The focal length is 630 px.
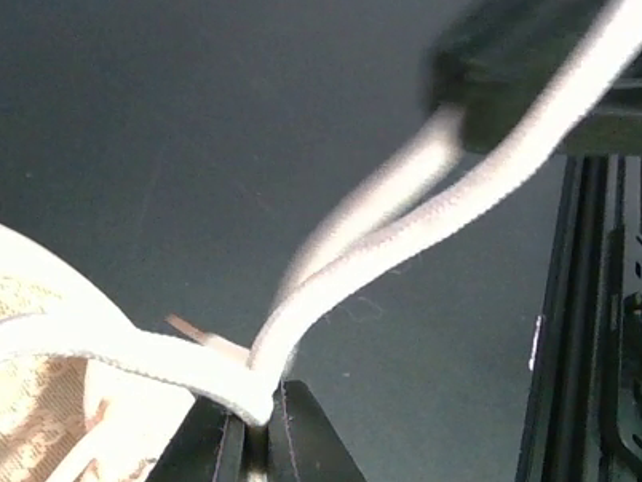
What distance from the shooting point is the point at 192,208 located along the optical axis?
0.27m

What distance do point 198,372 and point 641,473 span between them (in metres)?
0.36

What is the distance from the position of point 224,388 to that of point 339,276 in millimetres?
20

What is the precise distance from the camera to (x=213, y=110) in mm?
299

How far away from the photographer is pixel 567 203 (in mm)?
490

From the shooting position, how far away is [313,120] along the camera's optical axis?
343mm

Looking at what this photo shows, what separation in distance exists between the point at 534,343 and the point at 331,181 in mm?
152

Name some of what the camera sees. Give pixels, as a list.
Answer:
- lace (441, 208)

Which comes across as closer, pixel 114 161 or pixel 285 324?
pixel 285 324

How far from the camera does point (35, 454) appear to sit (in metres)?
0.16

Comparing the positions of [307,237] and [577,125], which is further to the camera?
[307,237]

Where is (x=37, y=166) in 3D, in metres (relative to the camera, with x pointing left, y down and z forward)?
(0.108, -0.028, 0.228)

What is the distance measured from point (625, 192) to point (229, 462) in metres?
0.54

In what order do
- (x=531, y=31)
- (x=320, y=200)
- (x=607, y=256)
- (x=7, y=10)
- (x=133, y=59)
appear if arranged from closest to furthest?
1. (x=531, y=31)
2. (x=7, y=10)
3. (x=133, y=59)
4. (x=320, y=200)
5. (x=607, y=256)

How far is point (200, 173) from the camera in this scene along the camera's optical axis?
27.7cm

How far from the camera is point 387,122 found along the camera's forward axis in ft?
1.27

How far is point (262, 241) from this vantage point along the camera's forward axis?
11.10 inches

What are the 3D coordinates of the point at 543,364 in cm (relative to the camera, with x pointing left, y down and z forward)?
(-12.4, 6.9, 37.4)
